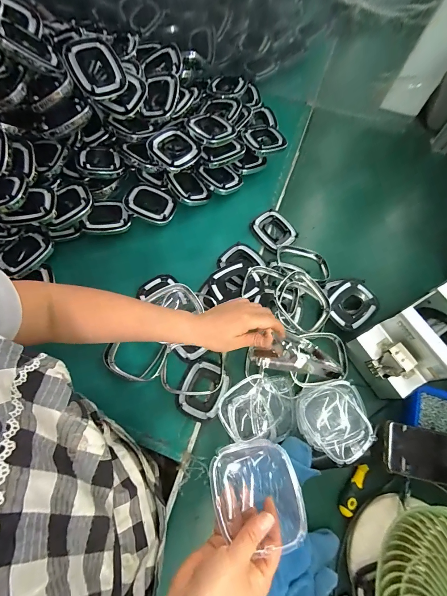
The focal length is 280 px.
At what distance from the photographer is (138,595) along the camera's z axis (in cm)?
32.7

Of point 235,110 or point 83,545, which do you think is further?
point 235,110

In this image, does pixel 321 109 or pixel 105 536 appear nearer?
pixel 105 536

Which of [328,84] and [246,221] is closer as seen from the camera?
[246,221]

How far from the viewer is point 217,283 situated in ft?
1.929

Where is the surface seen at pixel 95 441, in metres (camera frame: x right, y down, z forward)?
(-0.137, 0.154, 0.297)

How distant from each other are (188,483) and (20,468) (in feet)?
1.164

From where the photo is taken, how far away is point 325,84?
85.3cm

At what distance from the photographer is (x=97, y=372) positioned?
561 millimetres

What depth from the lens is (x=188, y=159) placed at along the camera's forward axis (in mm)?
635

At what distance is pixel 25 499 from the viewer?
207 mm

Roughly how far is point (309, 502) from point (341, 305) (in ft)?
1.221

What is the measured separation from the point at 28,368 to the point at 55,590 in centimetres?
16.5

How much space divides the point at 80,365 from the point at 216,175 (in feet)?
1.783

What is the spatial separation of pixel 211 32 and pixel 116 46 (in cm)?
29.8

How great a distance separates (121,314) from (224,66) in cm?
87.3

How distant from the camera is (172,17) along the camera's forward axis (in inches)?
32.33

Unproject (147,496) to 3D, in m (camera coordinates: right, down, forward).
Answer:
(-0.105, 0.275, 0.383)

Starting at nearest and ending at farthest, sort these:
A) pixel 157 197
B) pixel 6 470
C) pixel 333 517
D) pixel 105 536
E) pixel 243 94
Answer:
pixel 6 470
pixel 105 536
pixel 333 517
pixel 157 197
pixel 243 94

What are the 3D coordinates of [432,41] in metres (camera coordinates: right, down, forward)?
(0.479, -0.587, 0.635)

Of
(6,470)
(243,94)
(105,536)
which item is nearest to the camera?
(6,470)

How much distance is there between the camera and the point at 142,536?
1.129 feet

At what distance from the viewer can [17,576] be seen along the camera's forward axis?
7.16 inches
